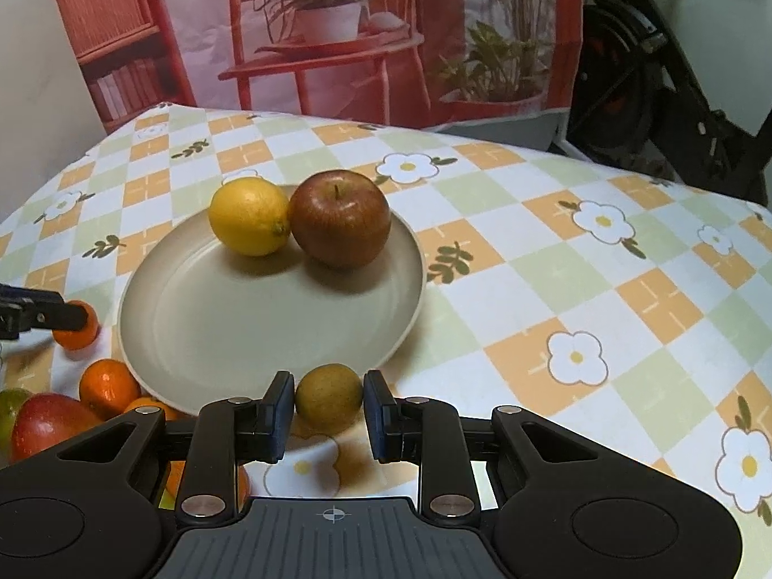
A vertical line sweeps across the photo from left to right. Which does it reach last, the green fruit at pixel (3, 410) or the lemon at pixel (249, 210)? The lemon
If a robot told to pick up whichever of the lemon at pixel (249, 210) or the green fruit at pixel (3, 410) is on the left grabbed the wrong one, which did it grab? The lemon
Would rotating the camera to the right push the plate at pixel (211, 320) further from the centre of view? Yes
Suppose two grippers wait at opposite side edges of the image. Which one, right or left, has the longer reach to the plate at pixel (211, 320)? Right
